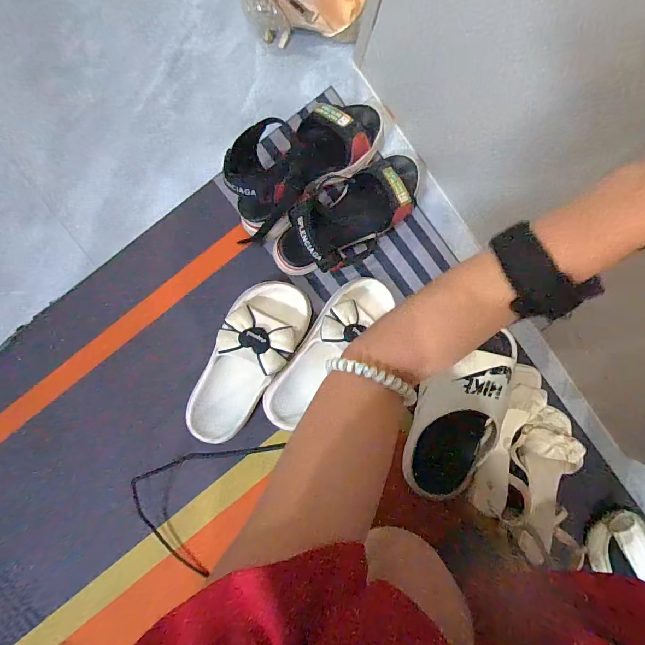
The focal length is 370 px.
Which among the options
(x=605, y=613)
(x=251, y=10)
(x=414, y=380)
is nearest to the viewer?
(x=414, y=380)

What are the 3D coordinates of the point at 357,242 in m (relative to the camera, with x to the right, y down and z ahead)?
(0.051, -0.116, 0.538)

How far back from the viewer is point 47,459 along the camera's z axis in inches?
15.72

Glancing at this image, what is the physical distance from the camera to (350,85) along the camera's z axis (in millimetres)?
530

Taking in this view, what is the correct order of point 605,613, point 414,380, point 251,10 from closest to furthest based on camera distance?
point 414,380 < point 605,613 < point 251,10

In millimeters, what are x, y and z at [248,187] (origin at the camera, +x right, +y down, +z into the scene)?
(-93, -170, 468)

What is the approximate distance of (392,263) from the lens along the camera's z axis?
1.812 feet

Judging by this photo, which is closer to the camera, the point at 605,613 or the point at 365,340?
the point at 365,340

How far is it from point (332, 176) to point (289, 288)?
0.535 ft

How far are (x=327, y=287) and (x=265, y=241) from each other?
0.11 metres

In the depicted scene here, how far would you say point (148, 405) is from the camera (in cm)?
48.7

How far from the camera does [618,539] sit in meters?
0.55

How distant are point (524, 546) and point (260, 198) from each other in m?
0.59

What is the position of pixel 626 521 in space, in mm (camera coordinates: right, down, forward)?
(447, 292, 544)

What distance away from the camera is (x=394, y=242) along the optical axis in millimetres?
548

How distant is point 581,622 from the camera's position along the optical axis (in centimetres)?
44.5

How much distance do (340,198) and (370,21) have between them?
0.20 meters

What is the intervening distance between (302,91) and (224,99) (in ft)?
0.38

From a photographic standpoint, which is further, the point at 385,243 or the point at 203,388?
the point at 385,243

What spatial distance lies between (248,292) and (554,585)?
0.54 metres

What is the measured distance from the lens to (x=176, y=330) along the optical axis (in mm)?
506

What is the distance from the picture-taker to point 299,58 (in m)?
0.53

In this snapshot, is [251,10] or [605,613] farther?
[251,10]
